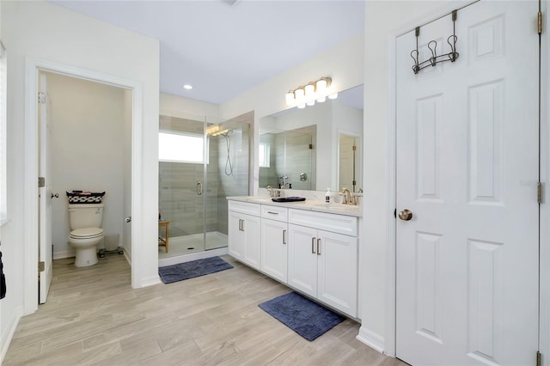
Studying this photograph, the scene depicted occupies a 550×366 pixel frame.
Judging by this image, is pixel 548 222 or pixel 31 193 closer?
pixel 548 222

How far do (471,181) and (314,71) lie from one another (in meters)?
2.17

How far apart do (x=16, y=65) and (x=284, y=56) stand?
2.51 meters

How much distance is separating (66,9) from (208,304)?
118 inches

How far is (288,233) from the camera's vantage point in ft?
7.95

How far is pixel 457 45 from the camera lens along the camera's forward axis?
1307mm

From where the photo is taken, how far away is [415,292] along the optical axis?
4.79ft

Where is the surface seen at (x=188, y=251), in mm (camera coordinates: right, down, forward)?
(-1296, 1025, 3551)

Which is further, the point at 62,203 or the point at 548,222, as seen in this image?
the point at 62,203

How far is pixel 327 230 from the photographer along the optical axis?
6.66 feet

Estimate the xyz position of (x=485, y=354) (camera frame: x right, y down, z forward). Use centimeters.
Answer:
(110, 89, 123)

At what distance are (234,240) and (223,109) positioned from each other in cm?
268

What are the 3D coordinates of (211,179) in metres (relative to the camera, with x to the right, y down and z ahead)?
(-1.08, -0.07, 4.04)

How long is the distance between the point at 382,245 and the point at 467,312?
525 mm

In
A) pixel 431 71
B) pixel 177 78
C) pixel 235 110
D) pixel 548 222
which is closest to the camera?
pixel 548 222

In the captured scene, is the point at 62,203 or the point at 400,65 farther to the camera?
the point at 62,203

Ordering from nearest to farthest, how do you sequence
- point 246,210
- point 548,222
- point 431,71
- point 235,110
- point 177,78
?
point 548,222 → point 431,71 → point 246,210 → point 177,78 → point 235,110

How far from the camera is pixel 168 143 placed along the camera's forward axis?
3.66 m

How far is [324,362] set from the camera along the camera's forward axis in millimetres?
1494

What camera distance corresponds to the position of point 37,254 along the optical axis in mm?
2053

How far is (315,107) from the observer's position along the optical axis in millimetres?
2895

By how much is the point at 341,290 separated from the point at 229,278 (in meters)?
1.40

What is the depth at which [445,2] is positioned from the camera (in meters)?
1.33
